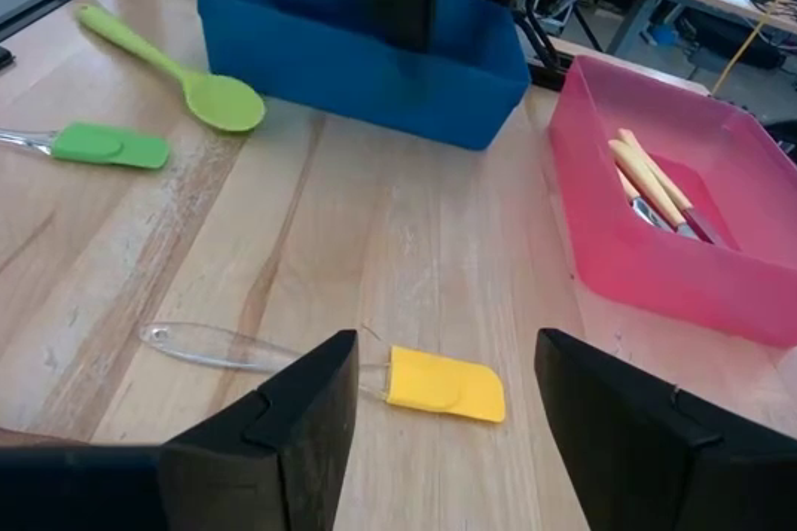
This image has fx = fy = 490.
Along the hand's own axes, what displacement gets it to the green spoon at pixel (223, 100)? Answer: Left: 13.6 cm, up: 4.7 cm, forward: 26.1 cm.
Work out how much the end effector should move sideways and vertically to point at the green spatula at pixel (85, 143). Answer: Left: 19.6 cm, up: 2.6 cm.
Give the straight-line distance between the yellow spatula at pixel (442, 384) and the tool tip. Answer: 13.3 cm.
How far to go forward till I'm level with the green spatula at pixel (85, 143)? Answer: 19.2 cm.
